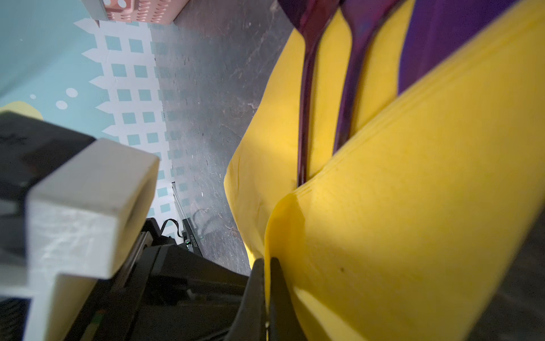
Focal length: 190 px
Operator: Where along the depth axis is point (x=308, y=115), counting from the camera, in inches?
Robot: around 3.1 in
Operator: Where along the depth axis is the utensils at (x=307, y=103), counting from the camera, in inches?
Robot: around 3.1 in
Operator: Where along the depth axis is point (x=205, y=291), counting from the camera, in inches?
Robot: around 4.4 in
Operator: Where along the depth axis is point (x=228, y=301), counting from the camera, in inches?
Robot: around 4.3 in
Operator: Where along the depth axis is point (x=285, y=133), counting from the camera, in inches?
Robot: around 3.8 in
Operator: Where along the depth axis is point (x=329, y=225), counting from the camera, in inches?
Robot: around 3.1 in
